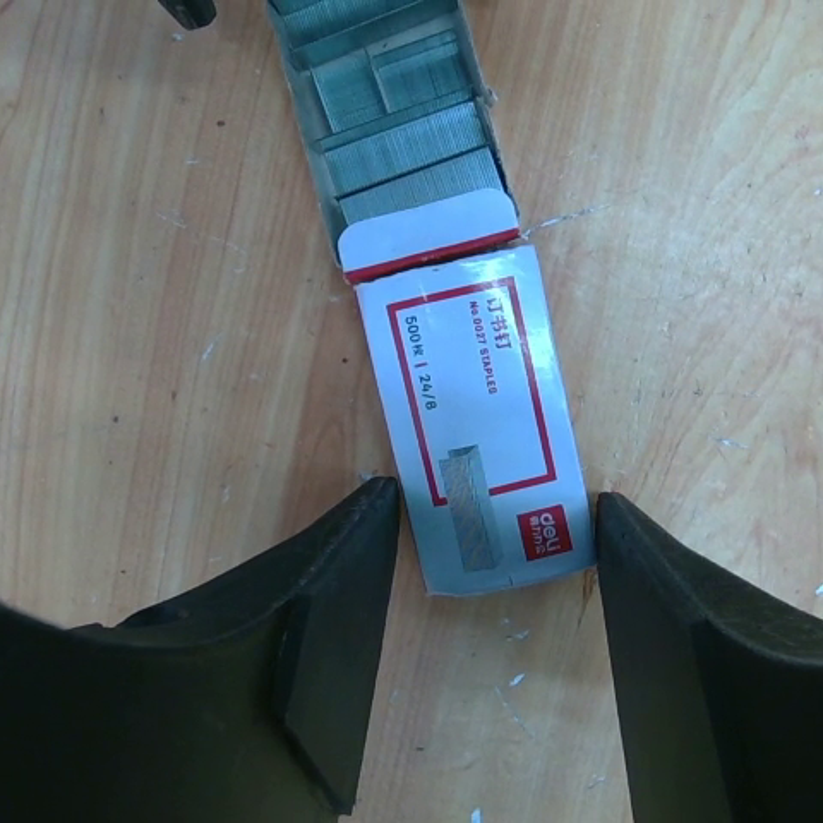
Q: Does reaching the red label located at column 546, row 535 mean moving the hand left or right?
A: right
